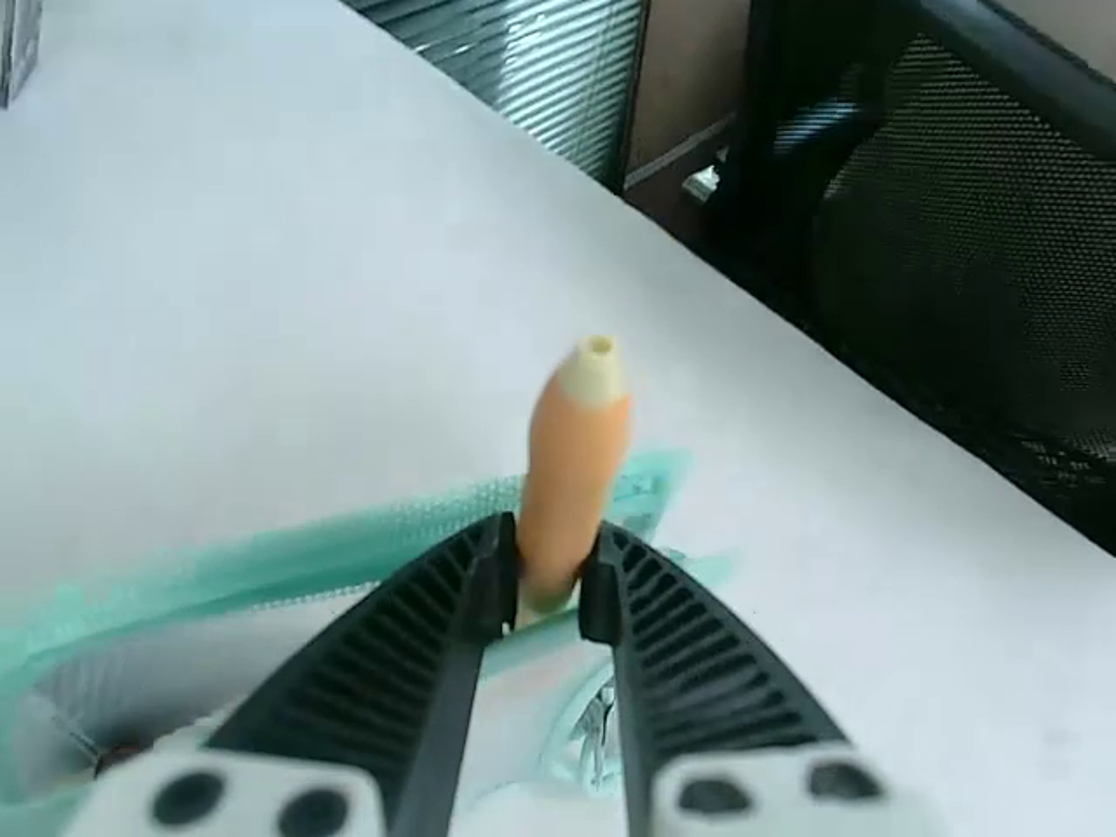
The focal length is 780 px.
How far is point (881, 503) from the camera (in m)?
0.408
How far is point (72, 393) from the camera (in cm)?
34.3
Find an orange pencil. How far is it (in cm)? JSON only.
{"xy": [579, 422], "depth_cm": 11.6}
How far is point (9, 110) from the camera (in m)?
0.424
